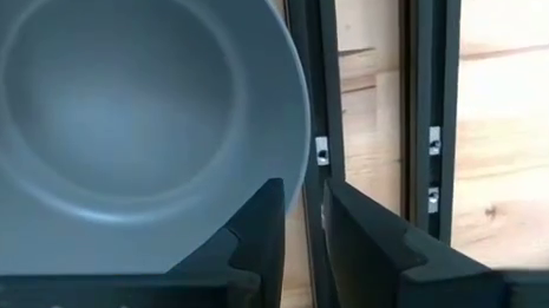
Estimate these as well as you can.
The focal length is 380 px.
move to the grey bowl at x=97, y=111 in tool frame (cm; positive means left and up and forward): +9.2, +0.0, +7.4
